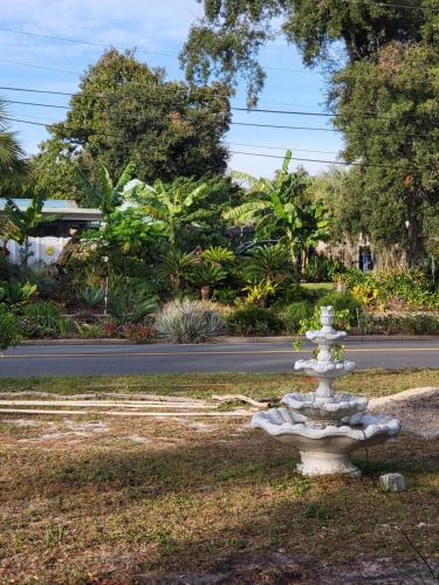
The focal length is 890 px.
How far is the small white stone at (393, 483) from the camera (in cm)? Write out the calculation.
Endpoints: (378, 482), (405, 482)
True size: about 20.6 cm
Size in the image = 405 - 378 = 27 px
Distance from the camera = focal length * true size / size in the image = 890 * 20.6 / 27 = 679.0 cm
